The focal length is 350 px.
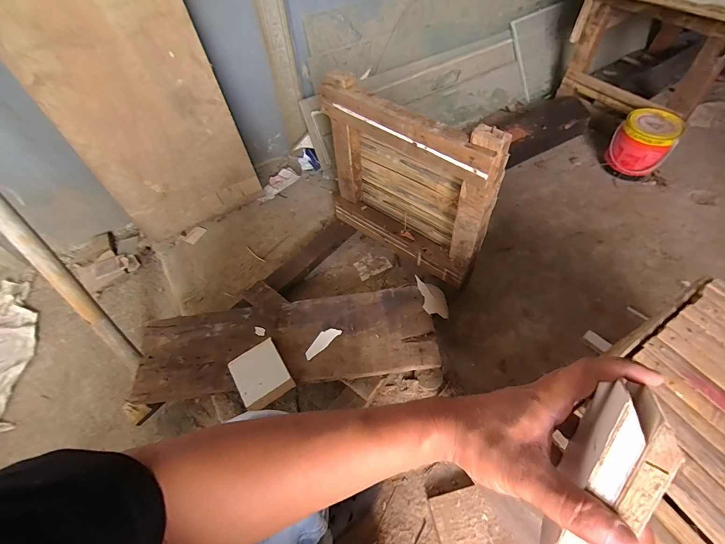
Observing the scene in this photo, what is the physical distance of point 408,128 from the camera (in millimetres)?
660

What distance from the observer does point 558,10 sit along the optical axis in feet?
4.658

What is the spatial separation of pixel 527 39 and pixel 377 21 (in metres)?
0.685

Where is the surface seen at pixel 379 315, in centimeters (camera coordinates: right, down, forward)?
(3.8, 9.8, 77.8)

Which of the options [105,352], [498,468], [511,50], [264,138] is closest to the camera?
[498,468]

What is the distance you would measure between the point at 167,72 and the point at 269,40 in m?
0.305

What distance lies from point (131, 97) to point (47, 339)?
0.659m

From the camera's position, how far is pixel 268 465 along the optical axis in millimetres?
237

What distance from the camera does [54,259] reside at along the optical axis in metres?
0.669

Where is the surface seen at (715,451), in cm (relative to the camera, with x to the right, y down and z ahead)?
(34.8, 17.7, 34.3)

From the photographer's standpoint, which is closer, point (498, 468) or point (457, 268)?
point (498, 468)

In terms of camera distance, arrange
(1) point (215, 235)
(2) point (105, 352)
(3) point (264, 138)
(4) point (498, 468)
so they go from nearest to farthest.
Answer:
(4) point (498, 468)
(2) point (105, 352)
(1) point (215, 235)
(3) point (264, 138)

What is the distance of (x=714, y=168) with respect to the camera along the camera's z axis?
1.171m

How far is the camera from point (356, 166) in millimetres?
906

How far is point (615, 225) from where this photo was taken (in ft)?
3.399

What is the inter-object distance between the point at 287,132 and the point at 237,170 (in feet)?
0.733

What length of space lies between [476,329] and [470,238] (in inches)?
9.60

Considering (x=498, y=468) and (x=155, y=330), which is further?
(x=155, y=330)

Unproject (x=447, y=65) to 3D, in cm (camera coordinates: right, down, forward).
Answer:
(32.0, -77.6, 131.1)

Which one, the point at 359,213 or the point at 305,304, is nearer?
the point at 305,304

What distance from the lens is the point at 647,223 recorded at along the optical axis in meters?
1.045

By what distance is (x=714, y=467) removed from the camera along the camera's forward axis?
0.335 meters

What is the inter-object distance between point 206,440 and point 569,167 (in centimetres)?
135.5
